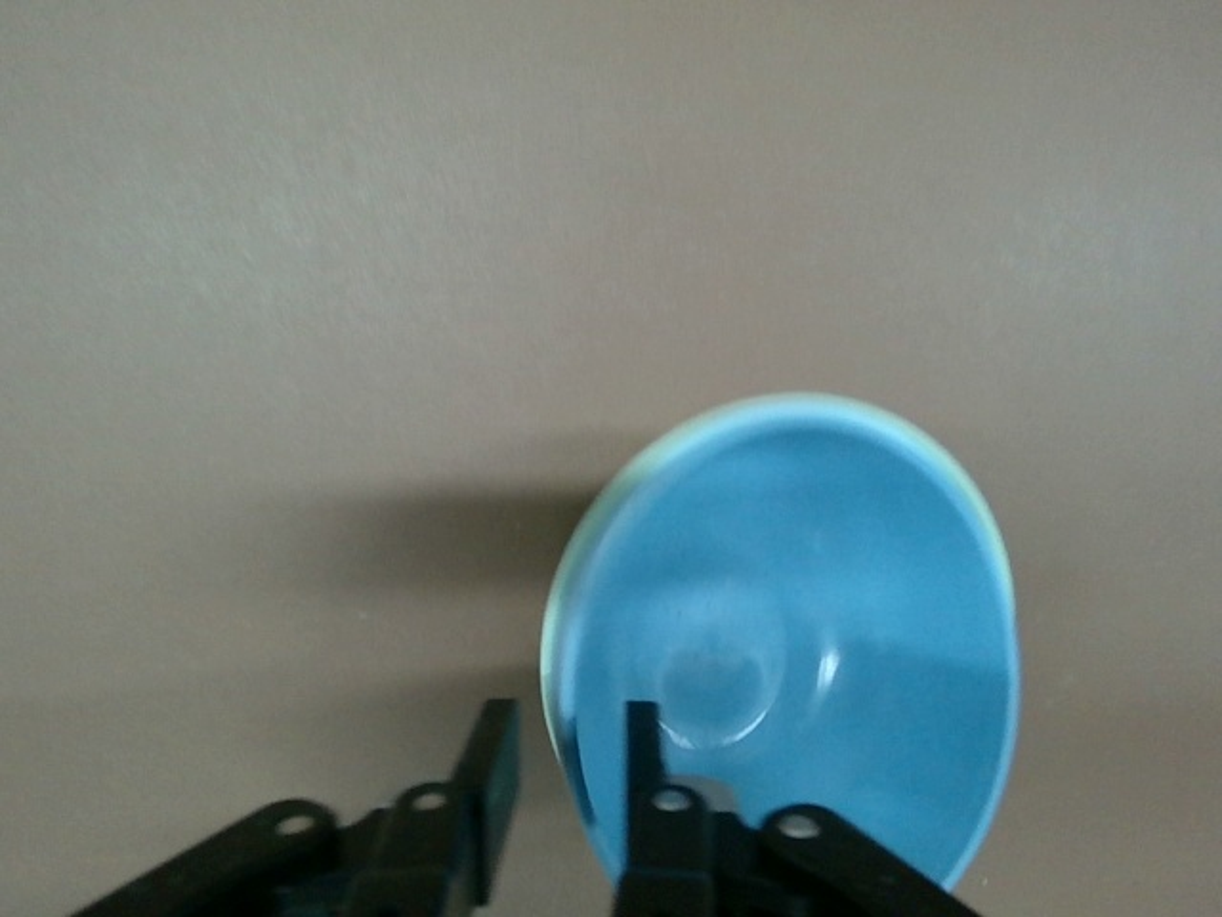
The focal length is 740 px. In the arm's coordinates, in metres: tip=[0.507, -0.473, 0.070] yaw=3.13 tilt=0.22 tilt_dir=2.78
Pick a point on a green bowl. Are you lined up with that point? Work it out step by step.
Green bowl: at (560, 640)
Going straight down, the gripper lands at: (570, 746)
Offset right in the image: about 0.000 m
Offset up in the image: about 0.020 m
Image right, in the arm's axes = (cos(yaw), sin(yaw)) = (cos(3.13), sin(3.13)) = (-1.000, 0.012)
Image up, in the arm's axes = (-sin(yaw), cos(yaw)) = (-0.012, -1.000)
Move = offset right * image right + offset up * image up = 0.000 * (-1.000, 0.012) + 0.020 * (-0.012, -1.000) = (0.000, -0.020) m
New position = tip + move = (0.507, -0.473) + (0.000, -0.020) = (0.507, -0.493) m
Length of the move = sqrt(0.000^2 + (-0.020)^2) = 0.02000 m
Lined up (within 0.02 m)? 0.02000 >= 0.02, so no
